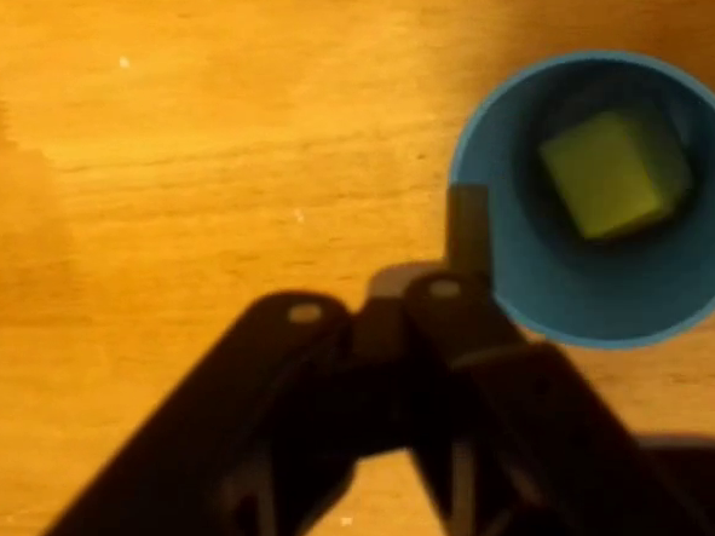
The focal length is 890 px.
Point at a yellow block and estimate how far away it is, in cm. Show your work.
Position in the image: (607, 179)
Endpoints: (560, 200), (675, 145)
Apparent size = sqrt((675 - 560)**2 + (200 - 145)**2) = 127 px
Physical size ~ 4.1 cm
Distance from the camera = focal length * physical size / apparent size = 890 * 4.1 / 127 = 28.7 cm
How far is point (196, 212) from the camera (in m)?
0.345
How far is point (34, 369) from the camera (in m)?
0.382
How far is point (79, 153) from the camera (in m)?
0.353
